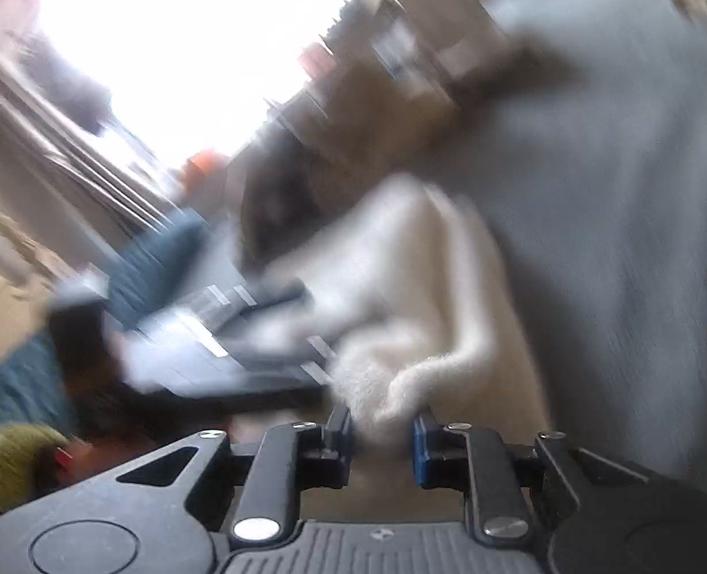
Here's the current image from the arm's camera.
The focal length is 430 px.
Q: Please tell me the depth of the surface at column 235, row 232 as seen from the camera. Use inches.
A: Around 27.4 inches.
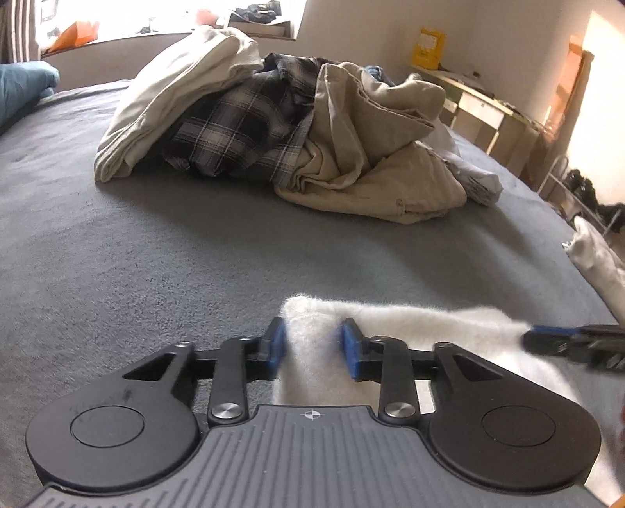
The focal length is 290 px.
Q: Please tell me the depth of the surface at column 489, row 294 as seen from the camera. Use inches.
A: Around 10.6 inches.
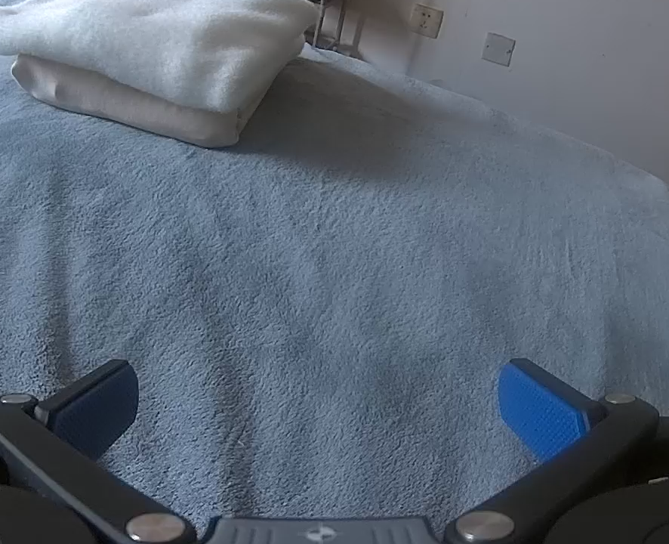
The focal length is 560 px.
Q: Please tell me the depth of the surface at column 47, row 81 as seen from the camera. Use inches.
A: Around 17.8 inches.
